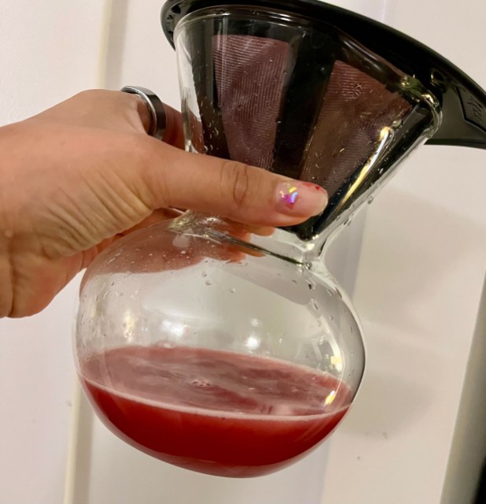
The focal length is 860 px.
Depth estimate for the reusable mesh filter cone, please. Report lengths in inches.
It's 11.6 inches away.

the point at [473, 16] or the point at [393, 91] nearer to camera
The point at [393, 91] is closest.

please estimate depth for the glass carafe
Report lengths in inches.
11.9 inches.

Estimate depth: the point at [314, 415]. Report lengths in inches.
Roughly 11.8 inches.

For this image, determine the depth of the point at [257, 365]. Report lengths in inches.
It's roughly 12.1 inches from the lens.

Quick check: how far is the reusable mesh filter cone at pixel [297, 103] from the glass carafe at pixel [233, 287] in inches?
About 2.7 inches.

